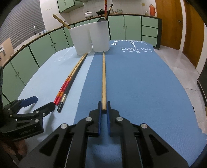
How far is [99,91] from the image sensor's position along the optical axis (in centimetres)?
15.5

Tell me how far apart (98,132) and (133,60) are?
216mm

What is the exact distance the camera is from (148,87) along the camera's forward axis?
0.473ft

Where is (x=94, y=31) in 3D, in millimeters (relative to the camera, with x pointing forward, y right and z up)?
(234, -33, 185)

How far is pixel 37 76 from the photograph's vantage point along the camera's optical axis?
0.852 feet

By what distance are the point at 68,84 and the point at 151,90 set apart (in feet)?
0.61

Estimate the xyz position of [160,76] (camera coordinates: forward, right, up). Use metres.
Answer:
(0.159, 0.139, 0.019)

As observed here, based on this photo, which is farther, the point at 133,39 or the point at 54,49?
the point at 133,39

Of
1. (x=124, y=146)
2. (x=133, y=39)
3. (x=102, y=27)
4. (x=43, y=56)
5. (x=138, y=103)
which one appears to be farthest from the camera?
(x=133, y=39)

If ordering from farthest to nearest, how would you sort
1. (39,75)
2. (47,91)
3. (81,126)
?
(39,75)
(47,91)
(81,126)

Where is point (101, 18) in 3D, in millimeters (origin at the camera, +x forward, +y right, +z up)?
(1317, -56, 1502)

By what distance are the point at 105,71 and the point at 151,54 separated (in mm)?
193

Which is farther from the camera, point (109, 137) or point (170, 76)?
point (170, 76)

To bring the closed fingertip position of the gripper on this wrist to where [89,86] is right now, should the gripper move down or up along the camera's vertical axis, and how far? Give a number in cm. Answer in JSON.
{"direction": "up", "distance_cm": 3.1}

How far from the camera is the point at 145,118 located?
0.336 ft

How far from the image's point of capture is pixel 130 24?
1257 millimetres

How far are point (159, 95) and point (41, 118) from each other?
0.22 m

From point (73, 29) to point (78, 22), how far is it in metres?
1.99

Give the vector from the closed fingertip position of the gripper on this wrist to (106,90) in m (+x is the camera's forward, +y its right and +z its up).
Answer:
(0.025, 0.004, 0.024)

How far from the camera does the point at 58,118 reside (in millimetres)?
121

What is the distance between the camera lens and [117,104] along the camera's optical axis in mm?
130

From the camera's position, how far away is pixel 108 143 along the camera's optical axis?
8.7 cm

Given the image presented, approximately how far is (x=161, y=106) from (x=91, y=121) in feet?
0.39

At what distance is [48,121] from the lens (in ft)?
0.38

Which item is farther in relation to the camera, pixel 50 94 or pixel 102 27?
pixel 102 27

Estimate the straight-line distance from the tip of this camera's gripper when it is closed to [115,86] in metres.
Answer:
0.05

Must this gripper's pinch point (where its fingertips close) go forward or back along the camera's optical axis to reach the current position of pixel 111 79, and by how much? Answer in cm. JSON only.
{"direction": "forward", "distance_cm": 4.5}
